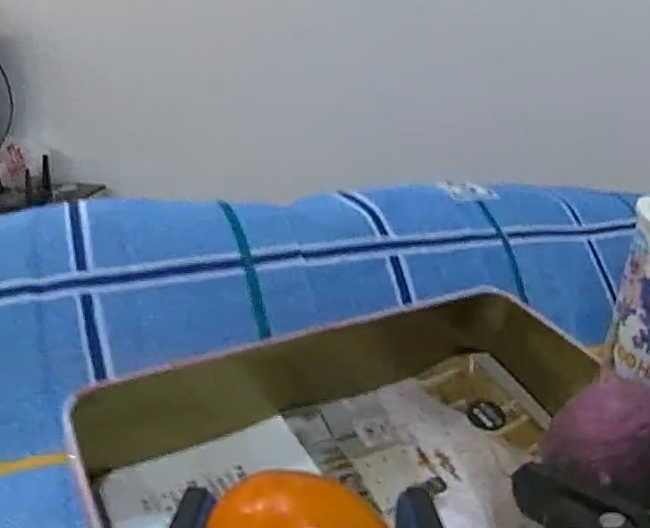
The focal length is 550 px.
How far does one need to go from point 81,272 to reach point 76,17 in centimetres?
136.4

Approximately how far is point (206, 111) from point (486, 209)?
3.628ft

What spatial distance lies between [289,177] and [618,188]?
2.507 feet

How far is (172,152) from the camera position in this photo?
1369 millimetres

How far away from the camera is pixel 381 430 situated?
0.736ft

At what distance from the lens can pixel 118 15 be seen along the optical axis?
1246mm

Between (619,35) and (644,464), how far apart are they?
1114 millimetres

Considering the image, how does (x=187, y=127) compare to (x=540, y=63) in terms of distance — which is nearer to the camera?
(x=540, y=63)

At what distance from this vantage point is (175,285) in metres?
0.25

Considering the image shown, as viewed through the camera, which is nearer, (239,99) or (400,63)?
(400,63)

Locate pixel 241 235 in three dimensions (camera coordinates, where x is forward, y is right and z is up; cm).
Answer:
(26.7, -4.1, 1.4)

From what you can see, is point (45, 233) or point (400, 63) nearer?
point (45, 233)

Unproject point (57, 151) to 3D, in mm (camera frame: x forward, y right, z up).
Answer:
(1459, -775, 360)

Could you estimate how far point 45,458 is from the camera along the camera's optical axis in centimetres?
19.0

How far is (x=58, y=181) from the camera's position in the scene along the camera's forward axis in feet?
4.90

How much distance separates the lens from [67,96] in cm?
137.5

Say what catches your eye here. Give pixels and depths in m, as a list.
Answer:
- open metal tin (178, 381): 0.182 m
- turnip (615, 440): 0.138 m

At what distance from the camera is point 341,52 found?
1157 mm
